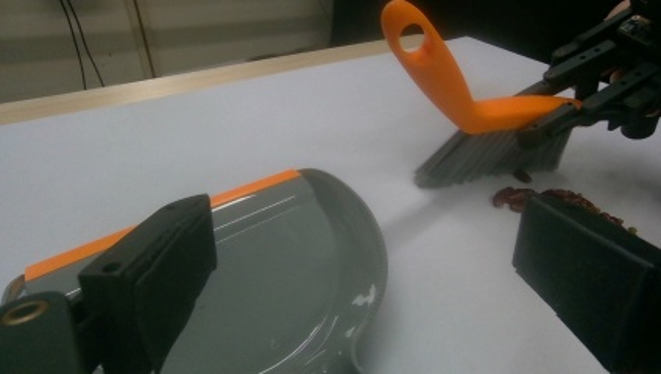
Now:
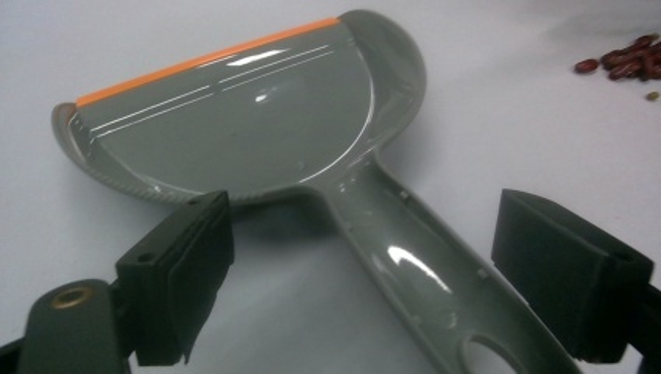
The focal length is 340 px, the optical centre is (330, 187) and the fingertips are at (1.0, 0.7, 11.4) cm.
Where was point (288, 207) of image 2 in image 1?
out of view
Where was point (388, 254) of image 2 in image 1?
out of view
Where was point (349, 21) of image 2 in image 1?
[308, 175]
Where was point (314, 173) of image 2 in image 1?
[284, 358]
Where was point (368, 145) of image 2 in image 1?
[340, 327]
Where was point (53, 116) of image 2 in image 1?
[6, 292]
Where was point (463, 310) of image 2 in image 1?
out of view
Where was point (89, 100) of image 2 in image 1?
[40, 271]
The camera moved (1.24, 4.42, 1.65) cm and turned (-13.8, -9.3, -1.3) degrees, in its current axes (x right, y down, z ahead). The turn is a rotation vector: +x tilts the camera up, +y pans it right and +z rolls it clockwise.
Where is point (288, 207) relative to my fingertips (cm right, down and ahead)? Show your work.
Match in image 1: out of view, so can't triangulate
Estimated depth ~ 15.3 cm
Right of the camera = (x - centre x) * depth / focal length = (288 - 330) * 15.3 / 340 = -1.9 cm
Down from the camera = (y - centre y) * depth / focal length = (207 - 187) * 15.3 / 340 = 0.9 cm
From the fingertips = (right, down, depth) - fingertips = (-1.9, 0.9, 15.3) - (1.0, 0.7, 11.4) = (-2.9, 0.2, 3.9) cm
If I closed now, would that point be between the fingertips? no
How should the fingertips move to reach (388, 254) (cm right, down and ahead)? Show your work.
Match in image 1: out of view, so can't triangulate
Estimated depth ~ 12.5 cm
Right of the camera = (x - centre x) * depth / focal length = (388 - 330) * 12.5 / 340 = 2.1 cm
Down from the camera = (y - centre y) * depth / focal length = (254 - 187) * 12.5 / 340 = 2.5 cm
From the fingertips = (right, down, depth) - fingertips = (2.1, 2.5, 12.5) - (1.0, 0.7, 11.4) = (1.1, 1.8, 1.1) cm
If I closed now, would that point be between the fingertips? no
